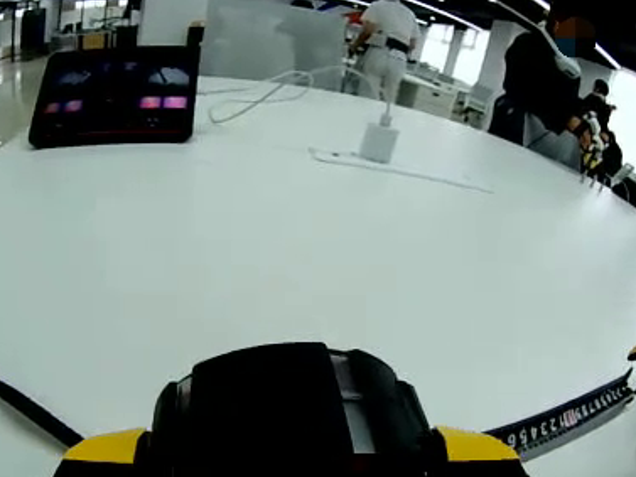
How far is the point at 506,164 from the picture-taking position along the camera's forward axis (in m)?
0.78

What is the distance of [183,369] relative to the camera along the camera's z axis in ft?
0.53

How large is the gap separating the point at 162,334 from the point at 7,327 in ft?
0.33

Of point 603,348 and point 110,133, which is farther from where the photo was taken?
point 110,133

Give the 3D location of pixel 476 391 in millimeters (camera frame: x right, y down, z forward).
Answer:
(98, 91, 188)

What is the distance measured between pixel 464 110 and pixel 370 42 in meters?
3.10

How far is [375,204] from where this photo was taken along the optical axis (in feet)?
1.23

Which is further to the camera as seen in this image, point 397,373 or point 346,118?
point 346,118

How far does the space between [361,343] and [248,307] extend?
0.07 m

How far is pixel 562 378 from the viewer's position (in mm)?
209

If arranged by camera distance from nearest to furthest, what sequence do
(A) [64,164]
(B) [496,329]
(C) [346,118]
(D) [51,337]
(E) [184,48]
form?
(D) [51,337], (B) [496,329], (A) [64,164], (E) [184,48], (C) [346,118]

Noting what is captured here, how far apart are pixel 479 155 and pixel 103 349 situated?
0.81 meters

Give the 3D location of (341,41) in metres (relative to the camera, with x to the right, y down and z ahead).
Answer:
(0.081, -0.645, 1.034)

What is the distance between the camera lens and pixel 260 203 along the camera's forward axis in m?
0.33

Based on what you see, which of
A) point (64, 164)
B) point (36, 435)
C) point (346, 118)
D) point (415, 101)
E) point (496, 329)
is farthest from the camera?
point (415, 101)

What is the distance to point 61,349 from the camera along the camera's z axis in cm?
14.7

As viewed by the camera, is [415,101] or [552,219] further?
[415,101]

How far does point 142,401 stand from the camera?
140 mm

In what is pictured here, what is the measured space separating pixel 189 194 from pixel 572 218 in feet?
2.20

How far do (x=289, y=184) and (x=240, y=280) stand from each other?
16.5 cm

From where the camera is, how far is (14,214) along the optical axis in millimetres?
229

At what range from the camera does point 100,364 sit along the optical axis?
149 mm

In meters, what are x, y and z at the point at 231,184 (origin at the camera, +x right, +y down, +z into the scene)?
(-0.085, -0.054, 0.345)
